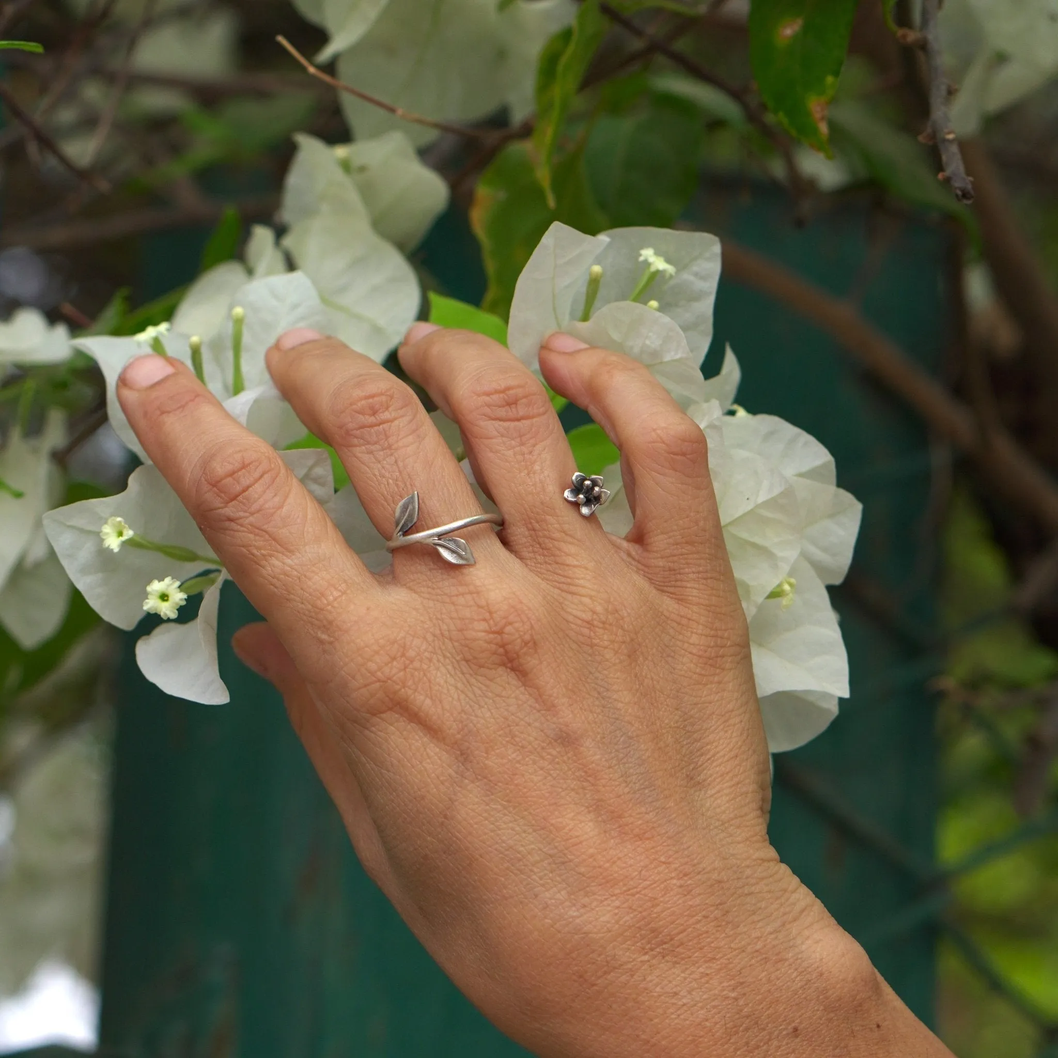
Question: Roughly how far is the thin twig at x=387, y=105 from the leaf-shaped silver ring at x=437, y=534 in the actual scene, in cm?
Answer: 12.5 cm

